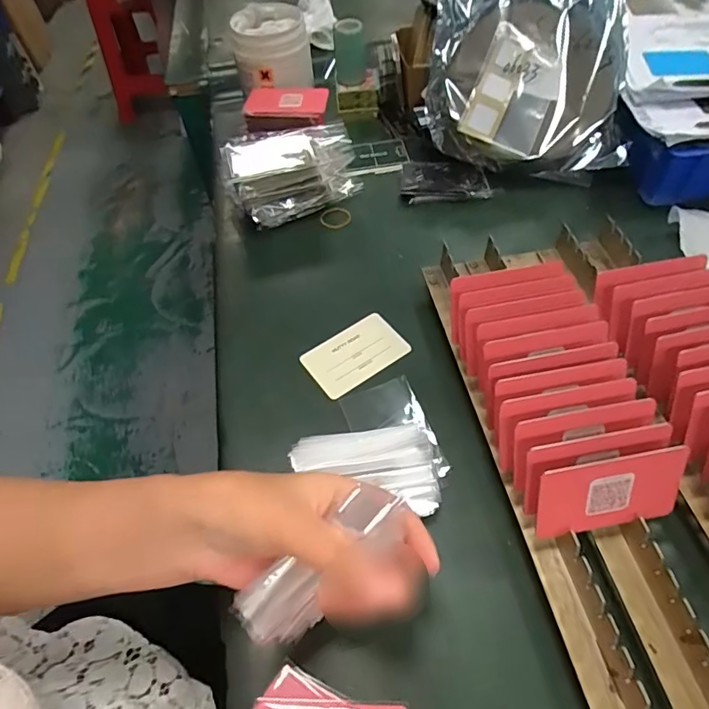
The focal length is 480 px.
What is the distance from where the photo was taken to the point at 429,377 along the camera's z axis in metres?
0.393

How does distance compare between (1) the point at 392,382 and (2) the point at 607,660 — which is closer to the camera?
(2) the point at 607,660

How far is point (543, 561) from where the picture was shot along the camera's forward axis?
298 millimetres

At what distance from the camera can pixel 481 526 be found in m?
0.326

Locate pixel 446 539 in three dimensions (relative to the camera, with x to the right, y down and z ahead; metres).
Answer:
(0.062, 0.125, 0.328)

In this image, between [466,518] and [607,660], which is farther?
[466,518]

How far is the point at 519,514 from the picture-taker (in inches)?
12.42

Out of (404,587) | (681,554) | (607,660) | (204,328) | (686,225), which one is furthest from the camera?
(204,328)

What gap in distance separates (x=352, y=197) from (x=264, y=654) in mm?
438

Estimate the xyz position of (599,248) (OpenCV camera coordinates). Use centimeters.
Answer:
(22.9, -9.9, 45.1)

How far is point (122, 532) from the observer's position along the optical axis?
25.9 cm

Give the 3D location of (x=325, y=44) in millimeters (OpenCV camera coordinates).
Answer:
(-43, -456, 710)

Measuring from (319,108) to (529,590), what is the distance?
0.565 m

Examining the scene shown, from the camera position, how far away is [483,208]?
52.2cm

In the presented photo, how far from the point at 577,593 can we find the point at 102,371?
4.511ft

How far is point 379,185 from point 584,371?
1.120ft

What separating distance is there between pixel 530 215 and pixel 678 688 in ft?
1.396

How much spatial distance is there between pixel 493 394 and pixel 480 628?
14.3cm

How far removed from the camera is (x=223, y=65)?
0.707 meters

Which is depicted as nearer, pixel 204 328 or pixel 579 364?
pixel 579 364

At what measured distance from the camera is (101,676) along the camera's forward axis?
36.0 centimetres

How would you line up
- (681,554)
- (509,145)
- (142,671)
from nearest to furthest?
(681,554), (142,671), (509,145)

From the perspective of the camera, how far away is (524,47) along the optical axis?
49.7 centimetres
